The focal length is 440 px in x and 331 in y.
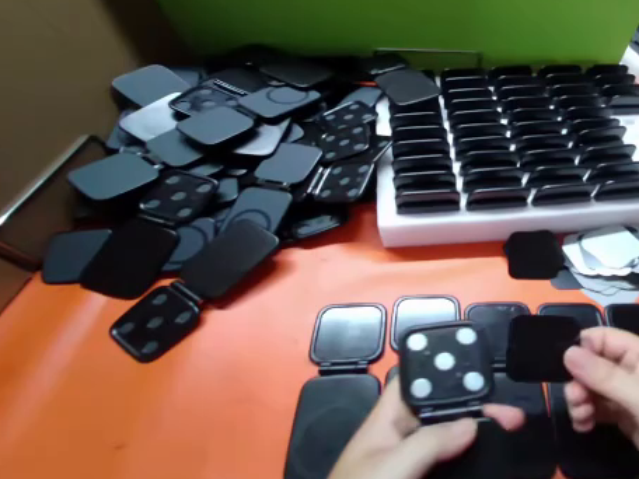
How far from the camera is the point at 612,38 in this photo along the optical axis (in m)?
0.439

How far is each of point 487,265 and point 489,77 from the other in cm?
29.8

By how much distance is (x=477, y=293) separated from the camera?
418mm

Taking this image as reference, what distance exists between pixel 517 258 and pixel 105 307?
36.0 centimetres

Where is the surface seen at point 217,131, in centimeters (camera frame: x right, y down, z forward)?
(-10.4, -14.3, 48.1)

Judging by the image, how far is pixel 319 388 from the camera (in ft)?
1.346

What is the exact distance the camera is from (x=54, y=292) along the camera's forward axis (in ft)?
1.682

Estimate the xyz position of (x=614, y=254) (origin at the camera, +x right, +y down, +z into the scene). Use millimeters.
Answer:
(272, 32, 387)

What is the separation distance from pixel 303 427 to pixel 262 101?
0.387 metres

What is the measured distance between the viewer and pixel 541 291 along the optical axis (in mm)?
405

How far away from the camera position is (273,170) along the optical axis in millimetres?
476

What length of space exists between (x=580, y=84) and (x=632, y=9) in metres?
0.150

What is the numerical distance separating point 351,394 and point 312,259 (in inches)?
5.93

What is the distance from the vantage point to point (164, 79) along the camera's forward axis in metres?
0.527

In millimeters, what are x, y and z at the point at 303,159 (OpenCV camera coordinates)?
(-20, -106, 472)

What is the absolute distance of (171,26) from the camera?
577mm

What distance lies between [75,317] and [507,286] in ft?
1.202

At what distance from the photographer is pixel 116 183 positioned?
0.490 metres
